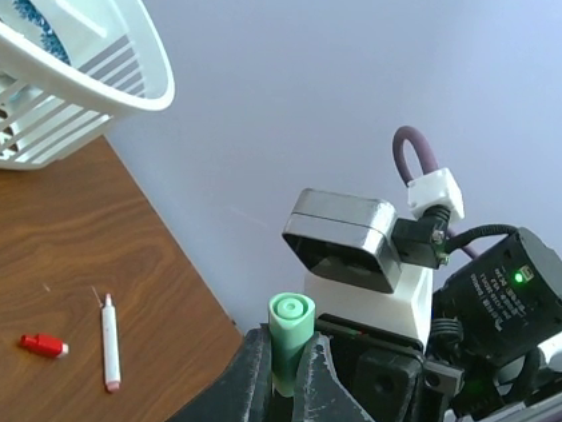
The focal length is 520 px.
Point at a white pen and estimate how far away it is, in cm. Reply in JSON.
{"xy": [108, 314], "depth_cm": 53.4}
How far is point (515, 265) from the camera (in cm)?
25.6
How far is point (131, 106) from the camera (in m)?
0.470
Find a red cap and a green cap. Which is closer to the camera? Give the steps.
Red cap: pixel (46, 345), depth ≈ 43.5 cm
Green cap: pixel (291, 309), depth ≈ 13.3 cm
Comparison: 13.3 < 43.5
Answer: green cap
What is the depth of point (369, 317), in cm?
22.7
